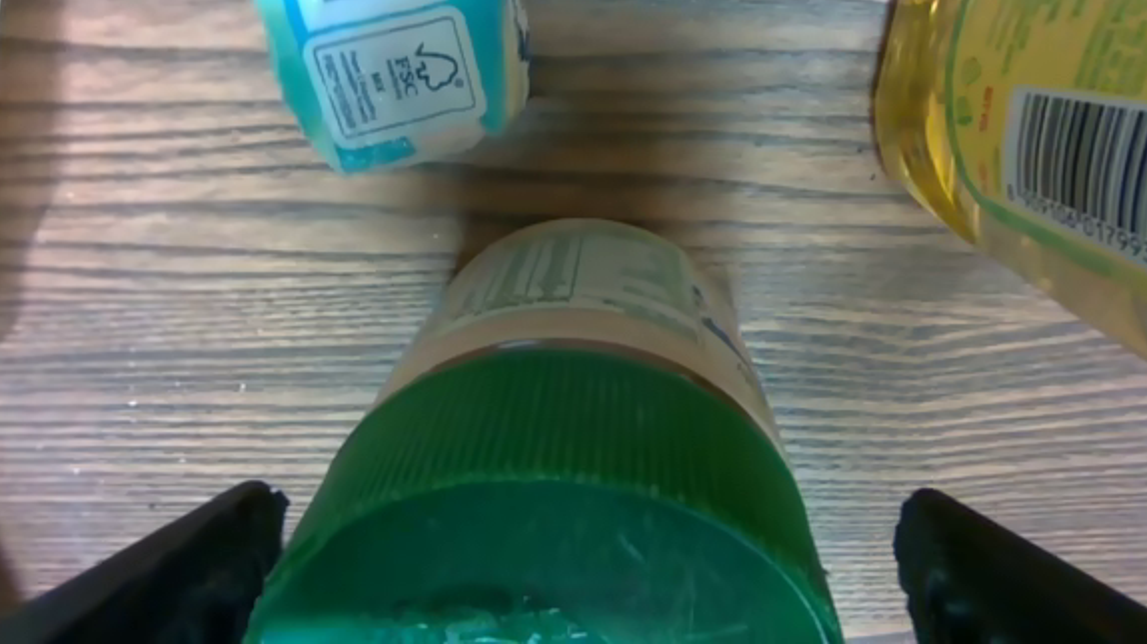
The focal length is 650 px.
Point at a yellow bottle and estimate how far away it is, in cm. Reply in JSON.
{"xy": [1064, 91], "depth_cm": 7.4}
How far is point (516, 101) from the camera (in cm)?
8.7
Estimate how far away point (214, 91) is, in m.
0.13
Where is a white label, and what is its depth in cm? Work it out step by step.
Location: (394, 71)
Edges: (317, 97), (473, 61)
Apparent size = sqrt((473 - 317)^2 + (97 - 61)^2) = 160 px
Real size ≈ 1.9 cm
Distance = focal length * real size / apparent size = 650 * 1.9 / 160 = 7.7 cm
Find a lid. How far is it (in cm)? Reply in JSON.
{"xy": [558, 503], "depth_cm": 6.0}
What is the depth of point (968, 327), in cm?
14.4
